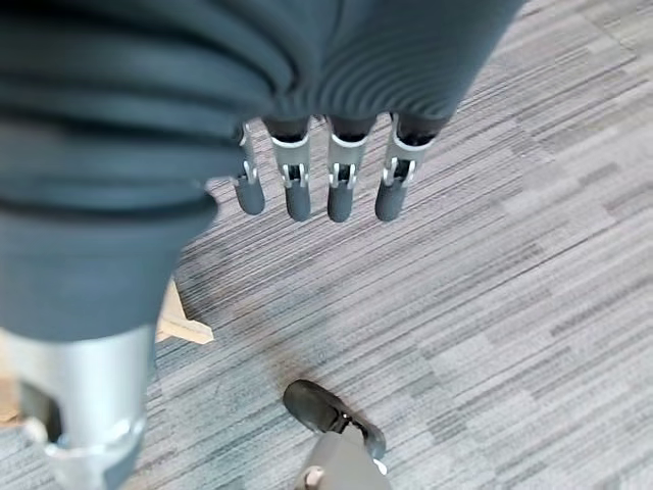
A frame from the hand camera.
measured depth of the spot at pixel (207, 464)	531 mm
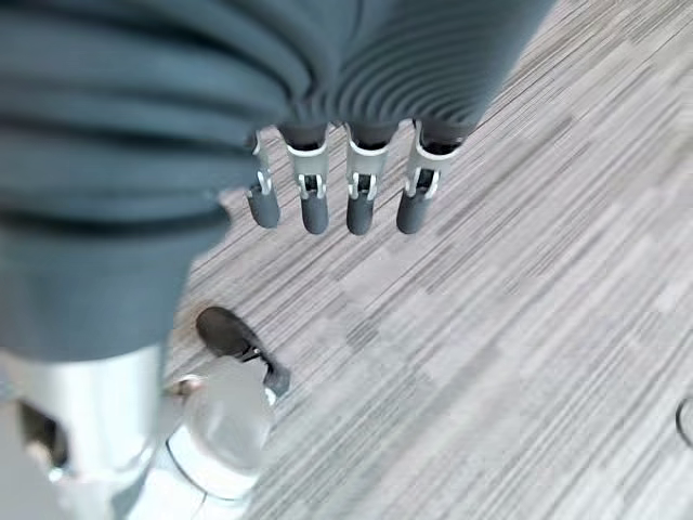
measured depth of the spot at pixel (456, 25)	62 mm
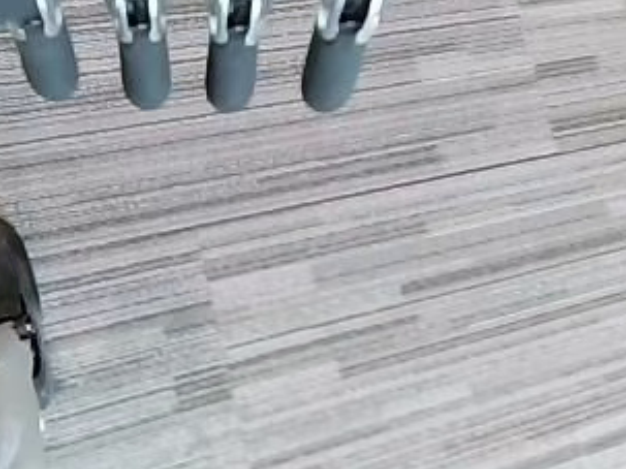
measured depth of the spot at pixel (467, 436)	739 mm
